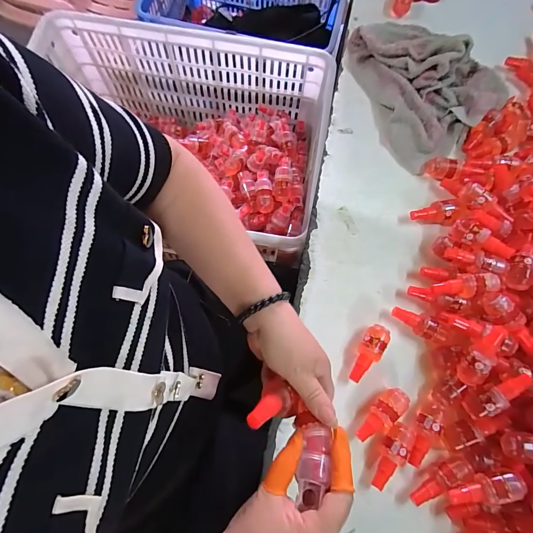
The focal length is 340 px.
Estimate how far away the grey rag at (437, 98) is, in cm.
54.0
